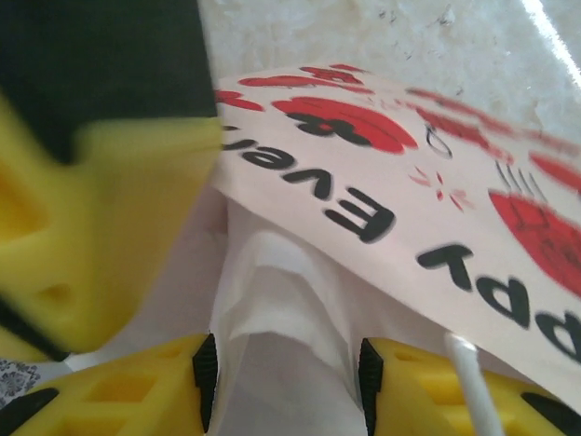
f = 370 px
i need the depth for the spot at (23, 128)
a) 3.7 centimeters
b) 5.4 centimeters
a) 3.7 centimeters
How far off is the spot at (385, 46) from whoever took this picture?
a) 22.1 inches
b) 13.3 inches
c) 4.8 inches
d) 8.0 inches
b) 13.3 inches
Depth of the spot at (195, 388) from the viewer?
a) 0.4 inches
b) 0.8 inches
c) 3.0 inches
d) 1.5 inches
c) 3.0 inches
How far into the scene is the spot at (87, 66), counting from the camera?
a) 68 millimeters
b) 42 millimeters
b) 42 millimeters
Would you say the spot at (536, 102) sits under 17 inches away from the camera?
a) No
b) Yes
b) Yes
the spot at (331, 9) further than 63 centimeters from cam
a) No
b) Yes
a) No
